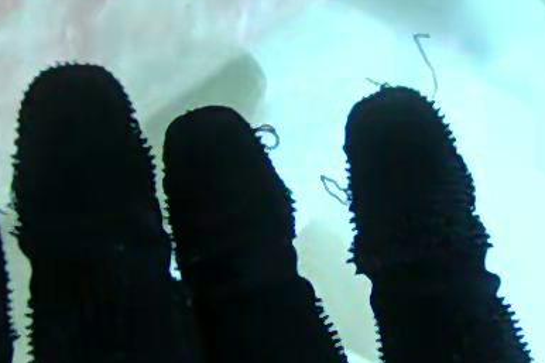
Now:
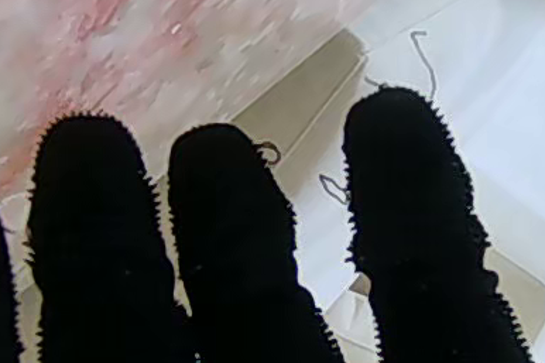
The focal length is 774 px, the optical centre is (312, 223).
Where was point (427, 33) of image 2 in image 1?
[323, 63]
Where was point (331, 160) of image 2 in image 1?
hidden
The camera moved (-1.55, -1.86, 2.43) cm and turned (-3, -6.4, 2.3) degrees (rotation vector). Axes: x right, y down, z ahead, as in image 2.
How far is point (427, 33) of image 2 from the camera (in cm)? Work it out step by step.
Match in image 1: (323, 63)
Lens distortion: small
Corrected for the turn = (323, 63) rotated by (3, 6.4, -2.3) degrees = (403, 17)
Shift in x = 403 - 427 = -24 px
Pixels from centre = 403 - 312 = 91 px
Depth = (focal length · move right - pixels from centre · move ahead) / shift = (774 · (-1.55) - 91 · 2.43) / (-24) = (-1199.7 - 221.13) / (-24) = -1420.83 / (-24) = 59.2 cm
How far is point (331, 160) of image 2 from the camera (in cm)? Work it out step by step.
Match in image 1: hidden, so can't triangulate
Depth ≈ 53.4 cm
